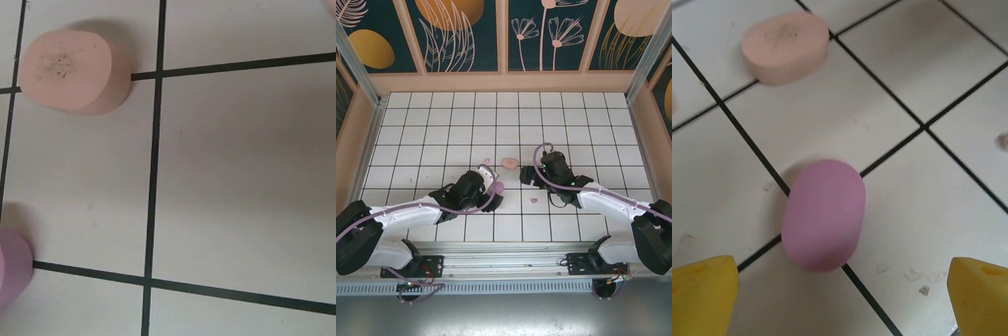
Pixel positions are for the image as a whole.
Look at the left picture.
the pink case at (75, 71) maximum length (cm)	5.9
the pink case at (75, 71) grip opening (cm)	4.1
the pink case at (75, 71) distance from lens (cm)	18.5
